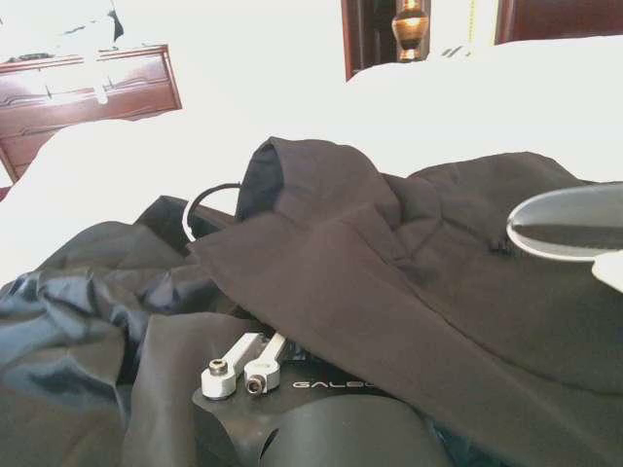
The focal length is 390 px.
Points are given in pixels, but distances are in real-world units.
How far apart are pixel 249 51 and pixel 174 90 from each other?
904mm

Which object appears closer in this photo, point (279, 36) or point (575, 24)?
point (575, 24)

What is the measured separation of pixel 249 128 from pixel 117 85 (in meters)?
2.023

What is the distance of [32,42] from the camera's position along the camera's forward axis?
2.320m

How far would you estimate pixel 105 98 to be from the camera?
8.185 ft

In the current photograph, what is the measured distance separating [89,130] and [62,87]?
1.602 metres

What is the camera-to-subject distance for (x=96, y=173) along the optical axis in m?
0.761

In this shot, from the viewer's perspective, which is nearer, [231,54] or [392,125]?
[392,125]

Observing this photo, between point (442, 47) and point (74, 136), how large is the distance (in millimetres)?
1940

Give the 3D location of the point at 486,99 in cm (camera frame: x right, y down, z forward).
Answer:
(41.9, -33.7, 92.5)

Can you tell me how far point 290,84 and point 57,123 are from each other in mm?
1894

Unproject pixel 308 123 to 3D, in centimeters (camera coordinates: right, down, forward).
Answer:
(-1.3, -30.2, 100.1)

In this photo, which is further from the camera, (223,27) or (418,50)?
(223,27)

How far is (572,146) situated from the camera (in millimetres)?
596

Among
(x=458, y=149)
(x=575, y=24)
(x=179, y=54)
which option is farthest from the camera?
(x=179, y=54)

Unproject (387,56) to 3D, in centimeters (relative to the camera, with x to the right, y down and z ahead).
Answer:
(70.9, -172.9, 362.9)

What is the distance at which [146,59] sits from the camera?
8.325 feet

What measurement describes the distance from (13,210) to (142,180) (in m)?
0.201

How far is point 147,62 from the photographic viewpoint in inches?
100.17

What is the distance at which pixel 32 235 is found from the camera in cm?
49.9

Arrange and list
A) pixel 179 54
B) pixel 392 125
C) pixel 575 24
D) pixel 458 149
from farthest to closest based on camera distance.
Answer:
pixel 179 54
pixel 575 24
pixel 392 125
pixel 458 149

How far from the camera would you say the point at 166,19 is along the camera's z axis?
2.913 metres

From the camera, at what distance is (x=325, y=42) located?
137.01 inches
